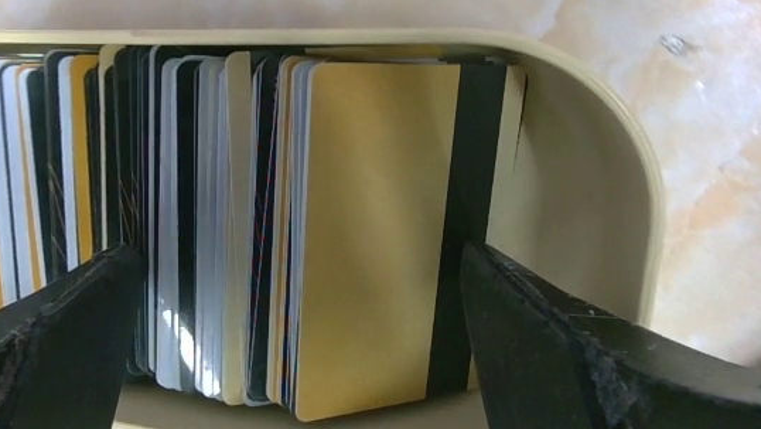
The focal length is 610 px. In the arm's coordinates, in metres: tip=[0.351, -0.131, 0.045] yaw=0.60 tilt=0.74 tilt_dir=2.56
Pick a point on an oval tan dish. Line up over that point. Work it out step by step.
Oval tan dish: at (582, 211)
Going straight down, the gripper lands at: (298, 259)
Error right in the image: about 0.066 m
Error up in the image: about 0.011 m
Image right, in the arm's axes = (cos(yaw), sin(yaw)) = (cos(0.60), sin(0.60)) = (0.825, 0.565)
Image up, in the arm's axes = (-sin(yaw), cos(yaw)) = (-0.565, 0.825)
Move = error right * image right + error up * image up = 0.066 * (0.825, 0.565) + 0.011 * (-0.565, 0.825) = (0.048, 0.046) m
Goal = tip + move = (0.351, -0.131) + (0.048, 0.046) = (0.399, -0.085) m
Length of the move = sqrt(0.048^2 + 0.046^2) = 0.066 m
Lined up before moving (within 0.02 m)? 0.066 >= 0.02, so no
